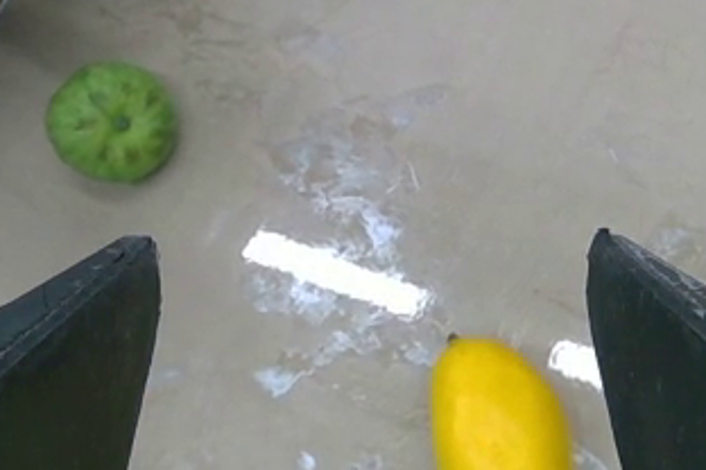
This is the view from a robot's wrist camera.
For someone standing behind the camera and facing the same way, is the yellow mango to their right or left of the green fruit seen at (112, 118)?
Right
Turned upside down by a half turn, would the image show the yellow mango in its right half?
No
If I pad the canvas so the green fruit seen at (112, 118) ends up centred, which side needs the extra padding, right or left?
Left
